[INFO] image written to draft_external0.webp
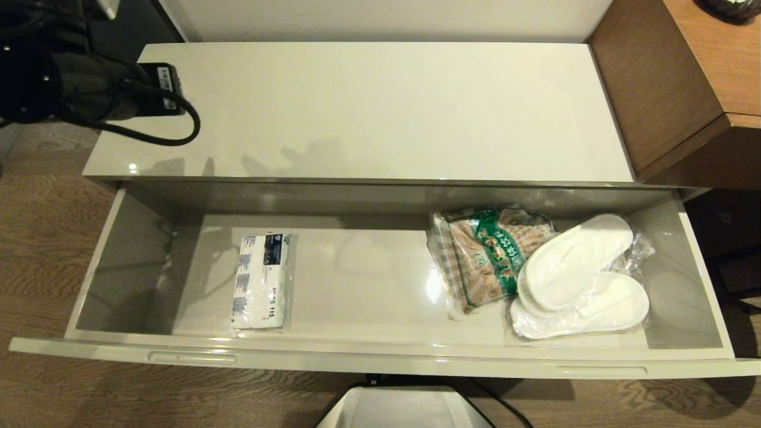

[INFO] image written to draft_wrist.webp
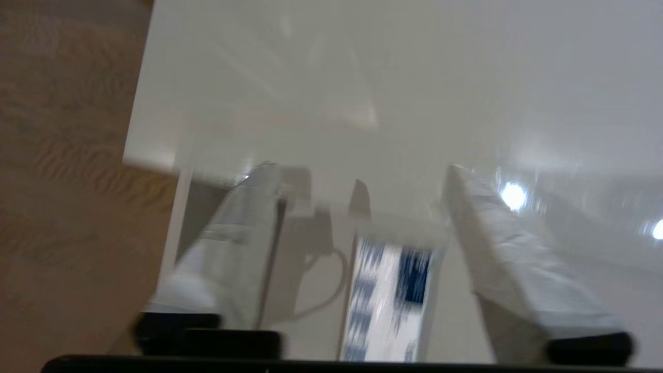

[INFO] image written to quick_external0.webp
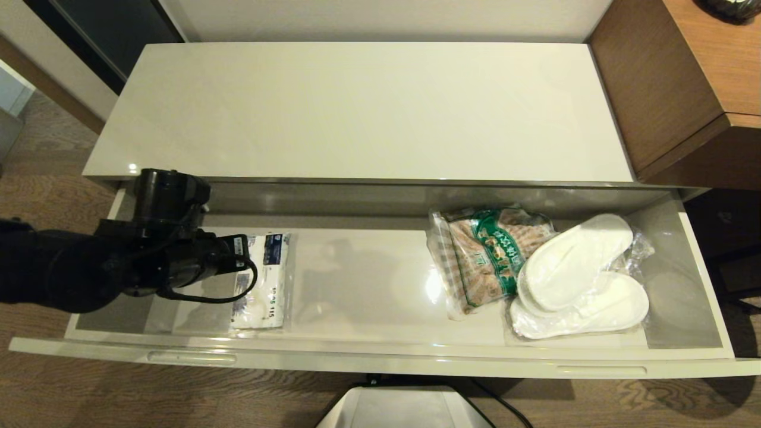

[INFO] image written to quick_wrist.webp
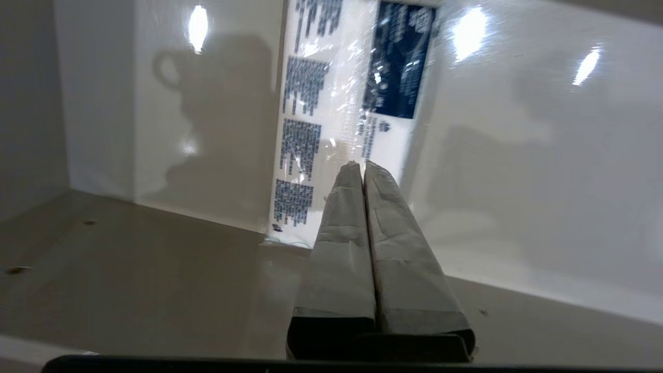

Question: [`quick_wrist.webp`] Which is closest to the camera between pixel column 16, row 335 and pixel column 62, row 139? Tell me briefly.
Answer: Pixel column 16, row 335 sits closer.

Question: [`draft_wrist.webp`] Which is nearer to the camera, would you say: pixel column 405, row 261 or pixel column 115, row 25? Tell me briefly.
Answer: Pixel column 405, row 261, by the look of it.

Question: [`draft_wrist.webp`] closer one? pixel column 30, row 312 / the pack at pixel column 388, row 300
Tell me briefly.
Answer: That's the pack at pixel column 388, row 300.

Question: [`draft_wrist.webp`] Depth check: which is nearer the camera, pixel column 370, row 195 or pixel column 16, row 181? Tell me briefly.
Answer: Should be pixel column 370, row 195.

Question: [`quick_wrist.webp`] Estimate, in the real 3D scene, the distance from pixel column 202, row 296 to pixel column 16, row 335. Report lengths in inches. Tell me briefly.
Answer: Somewhere around 4 inches.

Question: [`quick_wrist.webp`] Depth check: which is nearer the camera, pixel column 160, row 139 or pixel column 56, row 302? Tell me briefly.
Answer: The closer one is pixel column 56, row 302.

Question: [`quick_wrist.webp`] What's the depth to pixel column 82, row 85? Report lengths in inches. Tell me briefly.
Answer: 12 inches, roughly.

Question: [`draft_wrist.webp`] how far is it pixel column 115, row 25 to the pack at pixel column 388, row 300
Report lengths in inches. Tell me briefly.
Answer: That's roughly 48 inches.

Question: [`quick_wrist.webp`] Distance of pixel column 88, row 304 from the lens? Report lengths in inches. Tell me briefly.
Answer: That's 8 inches.

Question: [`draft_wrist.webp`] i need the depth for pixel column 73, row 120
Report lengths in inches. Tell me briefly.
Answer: Depth: 43 inches.

